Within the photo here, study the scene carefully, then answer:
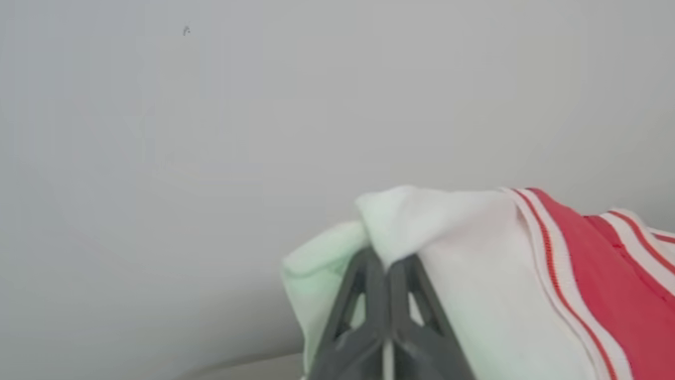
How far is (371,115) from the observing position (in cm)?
46.9

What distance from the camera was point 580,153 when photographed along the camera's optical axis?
0.543 meters

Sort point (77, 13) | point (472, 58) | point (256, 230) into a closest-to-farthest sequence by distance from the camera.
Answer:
1. point (77, 13)
2. point (472, 58)
3. point (256, 230)

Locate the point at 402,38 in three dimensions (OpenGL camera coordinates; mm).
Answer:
(56, 132, -418)

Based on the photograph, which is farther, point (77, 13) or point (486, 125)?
point (486, 125)

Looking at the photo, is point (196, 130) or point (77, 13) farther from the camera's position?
point (196, 130)

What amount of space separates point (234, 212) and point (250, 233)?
3.4 centimetres

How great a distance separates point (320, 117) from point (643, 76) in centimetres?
34.3

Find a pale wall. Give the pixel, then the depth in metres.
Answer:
(152, 45), 0.388 metres

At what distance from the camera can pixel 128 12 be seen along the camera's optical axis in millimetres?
367

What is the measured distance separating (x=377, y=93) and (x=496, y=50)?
118mm

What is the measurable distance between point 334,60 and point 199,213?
0.216m

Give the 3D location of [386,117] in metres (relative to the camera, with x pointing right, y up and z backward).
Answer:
(0.048, 0.071, -0.472)

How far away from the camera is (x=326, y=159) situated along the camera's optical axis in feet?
1.630

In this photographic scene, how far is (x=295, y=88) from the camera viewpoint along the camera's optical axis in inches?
17.33

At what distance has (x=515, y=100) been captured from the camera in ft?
1.569

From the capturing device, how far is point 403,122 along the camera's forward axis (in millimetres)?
478

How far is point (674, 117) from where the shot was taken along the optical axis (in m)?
0.526
